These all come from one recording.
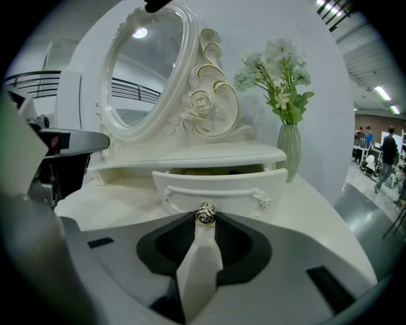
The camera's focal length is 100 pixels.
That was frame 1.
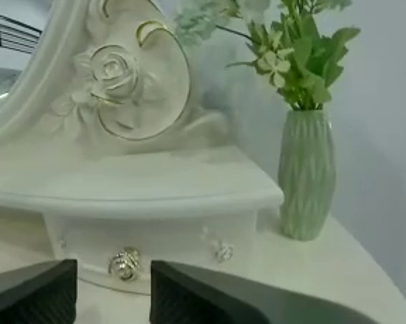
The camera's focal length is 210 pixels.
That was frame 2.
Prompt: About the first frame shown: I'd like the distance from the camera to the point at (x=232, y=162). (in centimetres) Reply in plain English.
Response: The point at (x=232, y=162) sits 10.1cm from the camera.

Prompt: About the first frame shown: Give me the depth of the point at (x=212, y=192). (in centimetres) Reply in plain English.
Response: From the lens, the point at (x=212, y=192) is about 10.5cm away.

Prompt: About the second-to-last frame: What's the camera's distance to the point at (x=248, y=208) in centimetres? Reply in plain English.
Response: The depth of the point at (x=248, y=208) is 10.6cm.

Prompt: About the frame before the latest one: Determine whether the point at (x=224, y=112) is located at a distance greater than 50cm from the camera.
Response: No.

